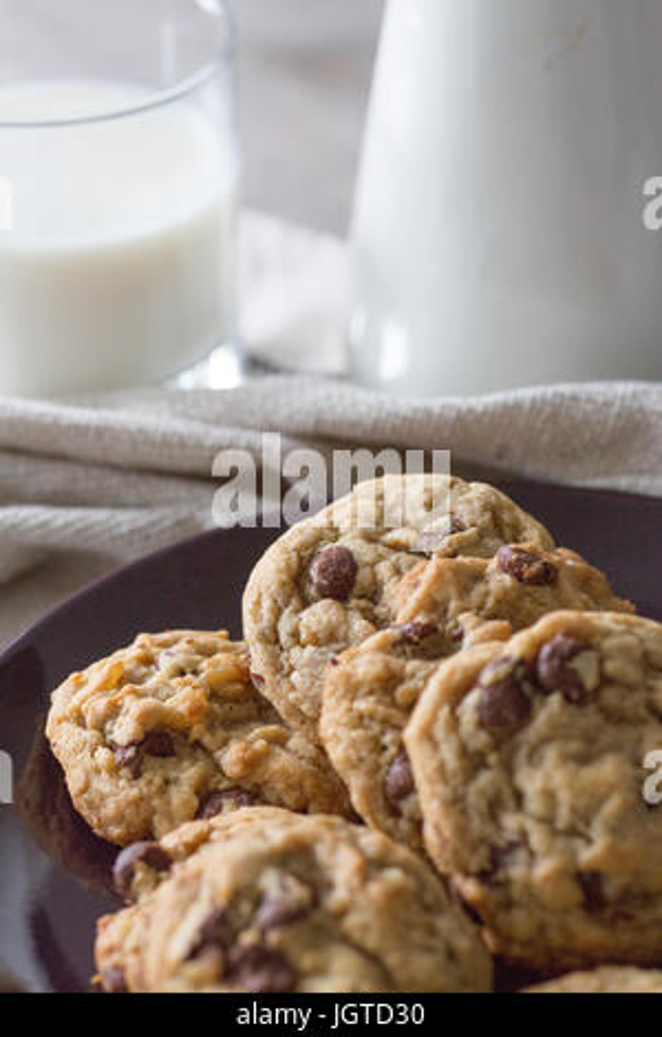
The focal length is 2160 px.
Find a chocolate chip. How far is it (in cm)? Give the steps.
Position in the image: (563, 669)
Endpoints: (554, 638), (574, 702)
Apparent size = sqrt((574 - 554)^2 + (702 - 638)^2) = 67 px
Physical size: about 1.2 cm
Distance from the camera = focal length * physical size / apparent size = 2160 * 1.2 / 67 = 38.7 cm
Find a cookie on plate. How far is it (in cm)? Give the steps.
Position in the image: (307, 918)
Endpoints: (131, 910), (471, 923)
Apparent size = sqrt((471 - 131)^2 + (923 - 910)^2) = 340 px
Physical size: about 6.0 cm
Distance from the camera = focal length * physical size / apparent size = 2160 * 6.0 / 340 = 38.1 cm
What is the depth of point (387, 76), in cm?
58.0
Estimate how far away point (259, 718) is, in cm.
45.6
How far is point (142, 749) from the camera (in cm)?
44.1
